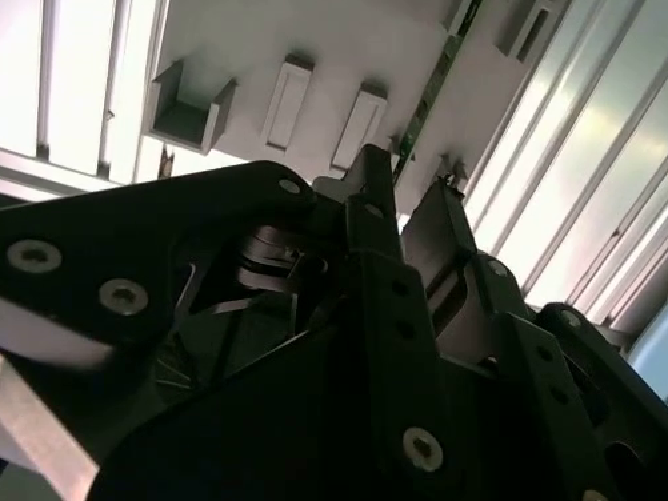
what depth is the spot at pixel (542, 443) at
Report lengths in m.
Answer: 0.073 m.
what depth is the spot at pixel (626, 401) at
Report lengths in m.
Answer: 0.099 m.
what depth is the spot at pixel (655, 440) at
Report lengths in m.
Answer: 0.091 m.
